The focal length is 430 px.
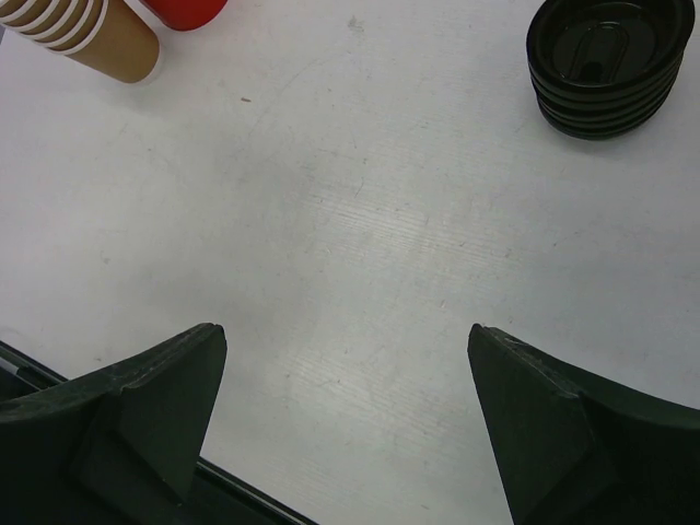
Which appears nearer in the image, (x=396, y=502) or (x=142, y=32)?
(x=396, y=502)

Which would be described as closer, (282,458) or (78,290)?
(282,458)

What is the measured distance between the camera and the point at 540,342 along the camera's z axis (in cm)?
33.1

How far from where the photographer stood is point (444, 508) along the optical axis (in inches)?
13.37

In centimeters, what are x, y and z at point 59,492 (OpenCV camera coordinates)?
(-4.9, 3.9, 7.2)

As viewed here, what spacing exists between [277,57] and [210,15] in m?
0.10

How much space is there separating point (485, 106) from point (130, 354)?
0.42m

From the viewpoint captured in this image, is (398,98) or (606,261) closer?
(606,261)

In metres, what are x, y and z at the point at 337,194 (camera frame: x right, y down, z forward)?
(-0.009, -0.061, 0.395)

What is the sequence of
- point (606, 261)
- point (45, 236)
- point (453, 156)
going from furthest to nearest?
point (45, 236) > point (453, 156) > point (606, 261)

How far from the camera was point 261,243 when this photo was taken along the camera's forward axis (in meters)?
0.41

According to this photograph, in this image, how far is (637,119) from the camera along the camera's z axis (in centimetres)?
29.6

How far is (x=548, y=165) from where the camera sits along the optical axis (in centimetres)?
34.2

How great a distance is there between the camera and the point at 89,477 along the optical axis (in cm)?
7.8

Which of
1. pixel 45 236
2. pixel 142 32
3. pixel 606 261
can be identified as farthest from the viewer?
pixel 45 236

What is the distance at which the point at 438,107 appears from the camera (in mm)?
374

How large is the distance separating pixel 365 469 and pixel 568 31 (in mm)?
365

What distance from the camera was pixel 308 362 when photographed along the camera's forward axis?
0.39 m

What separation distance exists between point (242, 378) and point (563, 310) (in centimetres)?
28.6

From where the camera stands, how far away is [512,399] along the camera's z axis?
11.1cm

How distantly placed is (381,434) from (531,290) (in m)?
0.17

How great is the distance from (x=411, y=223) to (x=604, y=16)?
0.19m

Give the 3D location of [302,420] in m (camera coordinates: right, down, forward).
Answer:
(-0.040, 0.142, 0.383)
